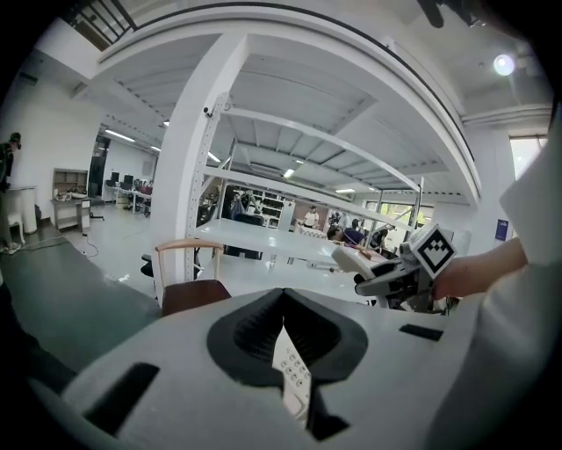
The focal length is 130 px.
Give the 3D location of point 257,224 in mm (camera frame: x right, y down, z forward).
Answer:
(-257, 8, 1513)

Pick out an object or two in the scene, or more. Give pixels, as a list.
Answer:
- keypad [294,377]

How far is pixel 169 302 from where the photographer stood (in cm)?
51.8

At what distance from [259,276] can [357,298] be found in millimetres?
979

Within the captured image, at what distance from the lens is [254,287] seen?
1015 mm

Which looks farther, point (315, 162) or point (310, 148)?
point (315, 162)

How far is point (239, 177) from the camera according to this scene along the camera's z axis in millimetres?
777

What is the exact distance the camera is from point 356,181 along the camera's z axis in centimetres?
151.0

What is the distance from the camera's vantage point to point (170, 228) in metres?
0.67

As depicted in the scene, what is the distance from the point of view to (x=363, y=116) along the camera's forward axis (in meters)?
1.25

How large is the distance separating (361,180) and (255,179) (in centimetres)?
141.5

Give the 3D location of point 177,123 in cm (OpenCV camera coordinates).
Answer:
(-60.9, -60.0, 55.4)

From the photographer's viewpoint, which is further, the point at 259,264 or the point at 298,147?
the point at 259,264

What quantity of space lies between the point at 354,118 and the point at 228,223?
82.61 inches

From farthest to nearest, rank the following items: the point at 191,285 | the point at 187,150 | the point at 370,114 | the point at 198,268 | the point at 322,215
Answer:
the point at 322,215
the point at 370,114
the point at 198,268
the point at 191,285
the point at 187,150

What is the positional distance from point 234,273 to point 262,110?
262.9 centimetres

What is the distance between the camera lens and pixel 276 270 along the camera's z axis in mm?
1382

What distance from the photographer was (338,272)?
1.59 meters
